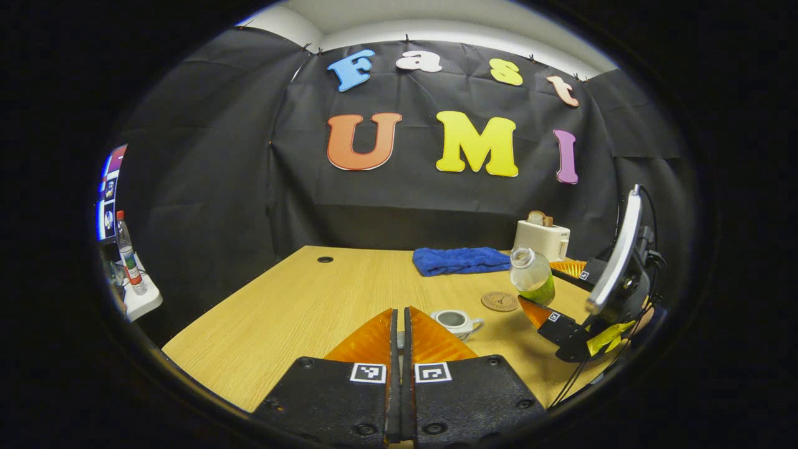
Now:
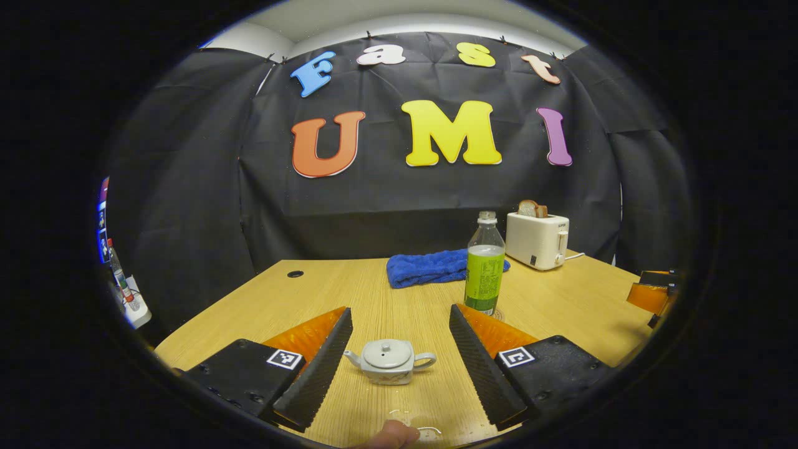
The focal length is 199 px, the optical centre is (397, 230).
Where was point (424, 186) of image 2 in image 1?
[449, 189]
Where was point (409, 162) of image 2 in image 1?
[438, 166]
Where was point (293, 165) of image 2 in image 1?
[328, 156]
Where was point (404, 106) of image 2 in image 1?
[439, 115]
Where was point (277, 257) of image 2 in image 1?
[301, 242]
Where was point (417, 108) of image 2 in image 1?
[450, 119]
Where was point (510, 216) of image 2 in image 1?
[520, 222]
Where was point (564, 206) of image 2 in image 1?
[565, 219]
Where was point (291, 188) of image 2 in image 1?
[324, 177]
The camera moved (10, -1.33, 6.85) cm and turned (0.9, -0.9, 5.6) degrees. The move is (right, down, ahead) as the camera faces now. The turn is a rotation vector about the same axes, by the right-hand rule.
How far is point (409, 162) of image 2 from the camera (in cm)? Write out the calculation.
In image 1: (438, 166)
Lens distortion: too large to triangulate
Depth by eye ≈ 63.1 cm
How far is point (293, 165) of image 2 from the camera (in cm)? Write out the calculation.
In image 1: (328, 156)
Lens distortion: too large to triangulate
Depth by eye ≈ 64.5 cm
